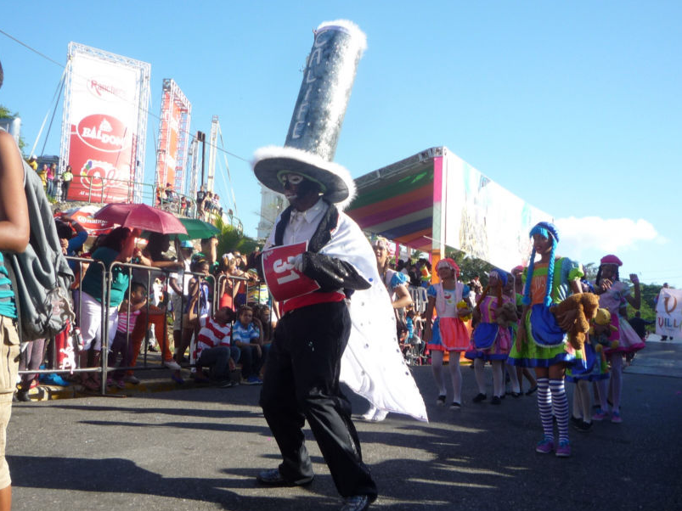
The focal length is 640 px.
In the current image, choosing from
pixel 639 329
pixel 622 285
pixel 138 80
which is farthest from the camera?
pixel 138 80

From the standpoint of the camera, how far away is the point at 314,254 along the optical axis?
348 centimetres

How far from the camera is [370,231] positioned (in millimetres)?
21639

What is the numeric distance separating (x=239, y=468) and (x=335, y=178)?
1.99 metres

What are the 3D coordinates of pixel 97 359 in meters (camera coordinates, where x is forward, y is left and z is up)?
(7.25, 2.82, -1.20)

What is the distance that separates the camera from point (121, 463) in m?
4.08

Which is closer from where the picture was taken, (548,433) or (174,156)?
(548,433)

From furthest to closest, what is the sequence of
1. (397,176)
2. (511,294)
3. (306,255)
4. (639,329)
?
1. (397,176)
2. (639,329)
3. (511,294)
4. (306,255)

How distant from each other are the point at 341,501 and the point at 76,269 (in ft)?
15.7

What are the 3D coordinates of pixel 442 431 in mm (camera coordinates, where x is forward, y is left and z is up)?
(5982, -955, -1655)

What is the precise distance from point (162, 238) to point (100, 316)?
1705 millimetres

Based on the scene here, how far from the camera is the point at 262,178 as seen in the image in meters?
4.21

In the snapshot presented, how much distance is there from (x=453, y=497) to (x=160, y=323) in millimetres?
5473

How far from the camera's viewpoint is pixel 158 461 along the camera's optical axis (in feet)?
13.7

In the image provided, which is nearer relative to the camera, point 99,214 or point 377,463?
point 377,463

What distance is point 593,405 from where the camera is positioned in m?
7.97

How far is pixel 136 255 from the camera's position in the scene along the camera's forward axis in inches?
323

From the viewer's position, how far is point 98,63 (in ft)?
149

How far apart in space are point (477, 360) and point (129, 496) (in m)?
5.94

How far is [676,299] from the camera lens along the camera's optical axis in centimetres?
2729

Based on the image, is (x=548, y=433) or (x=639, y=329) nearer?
(x=548, y=433)

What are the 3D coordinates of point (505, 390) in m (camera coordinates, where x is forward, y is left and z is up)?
(9.62, -2.47, -2.02)

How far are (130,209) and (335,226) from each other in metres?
5.52
